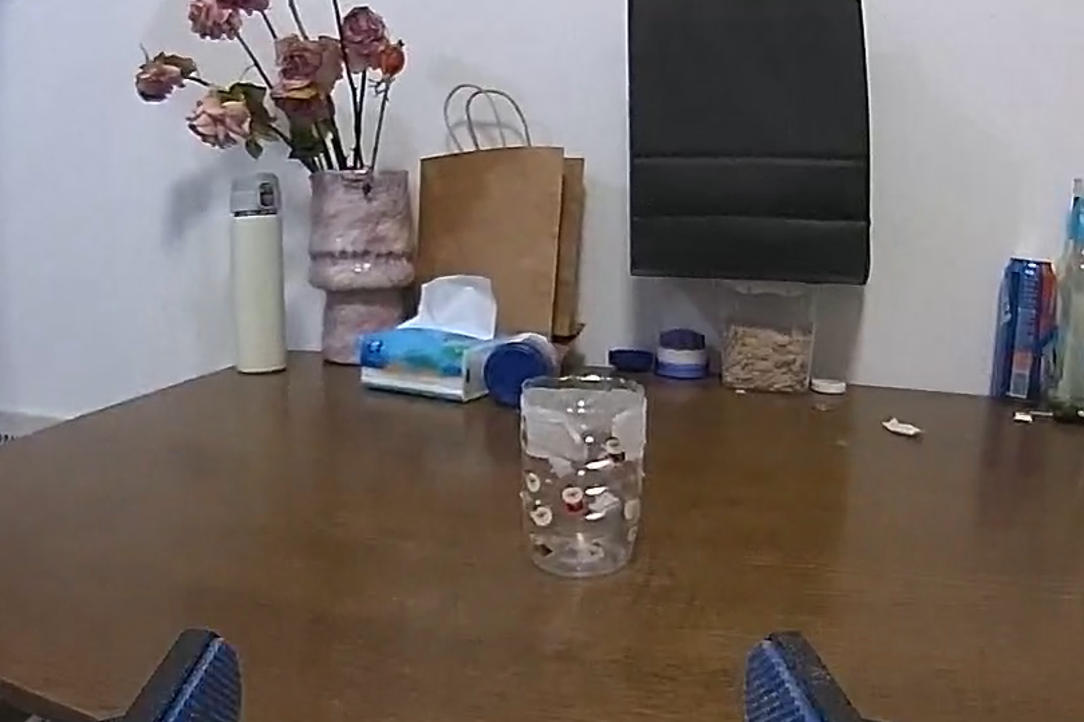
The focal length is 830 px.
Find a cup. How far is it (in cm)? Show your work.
Position in the image: (583, 429)
Opposite edges: (521, 476), (642, 476)
Apparent span = 642 − 521 = 121 px
Real span ≈ 6.0 cm
Depth = focal length × real span / apparent span = 830 × 6.0 / 121 = 41.2 cm
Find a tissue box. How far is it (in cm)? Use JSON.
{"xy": [420, 362], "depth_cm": 81.8}
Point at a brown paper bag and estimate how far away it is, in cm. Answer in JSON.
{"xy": [493, 210], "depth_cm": 93.9}
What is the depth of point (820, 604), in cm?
38.3
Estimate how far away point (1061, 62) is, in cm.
73.5
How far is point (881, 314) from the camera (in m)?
0.886
